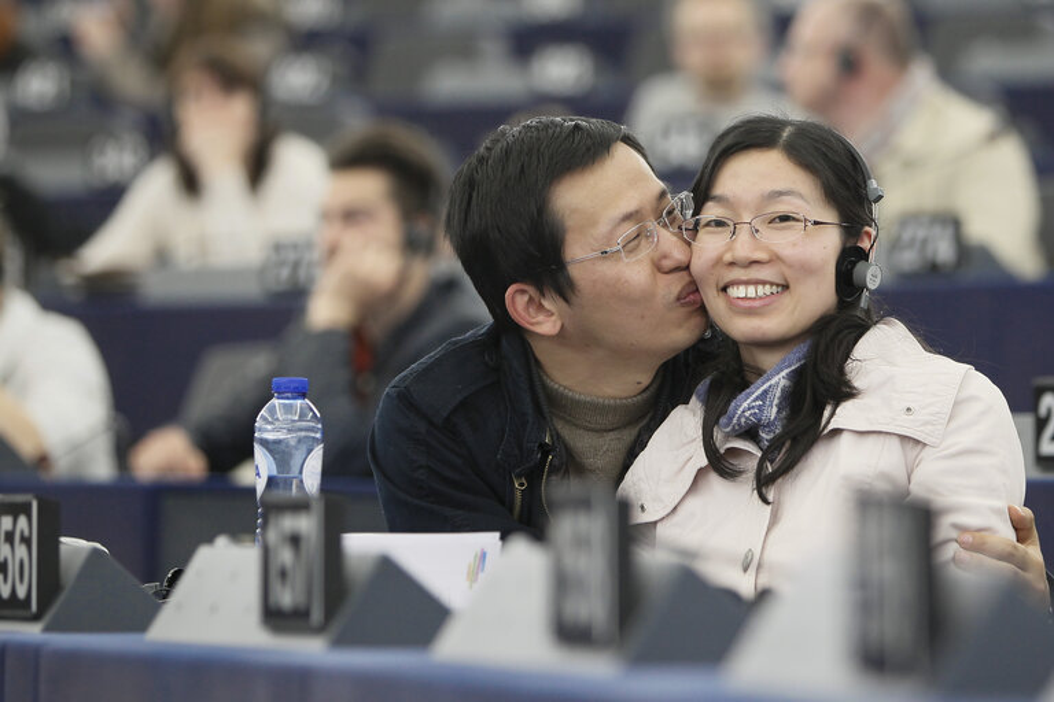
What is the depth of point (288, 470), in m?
5.329
